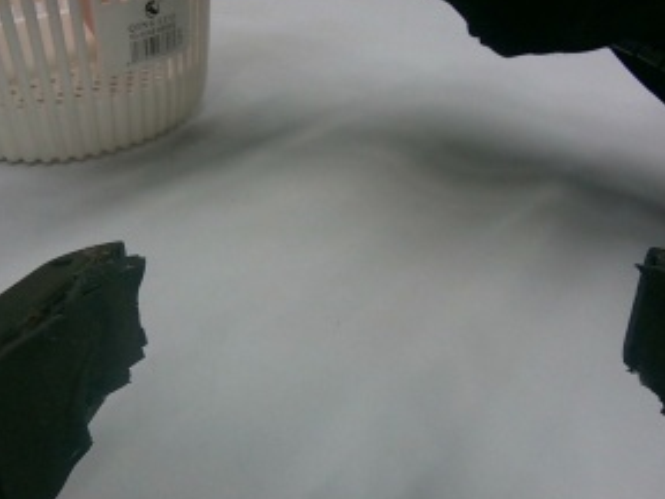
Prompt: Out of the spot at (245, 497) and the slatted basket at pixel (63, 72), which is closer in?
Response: The spot at (245, 497).

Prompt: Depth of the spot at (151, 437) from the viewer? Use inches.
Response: Somewhere near 6.0 inches.

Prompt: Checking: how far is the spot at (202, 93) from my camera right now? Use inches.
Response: 11.4 inches, roughly.

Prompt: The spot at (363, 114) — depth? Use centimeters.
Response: Looks like 32.4 centimeters.

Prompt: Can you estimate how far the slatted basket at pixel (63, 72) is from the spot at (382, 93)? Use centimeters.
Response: About 20.9 centimeters, straight-line.

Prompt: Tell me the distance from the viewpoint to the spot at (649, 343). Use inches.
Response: The camera is 3.2 inches from the spot at (649, 343).

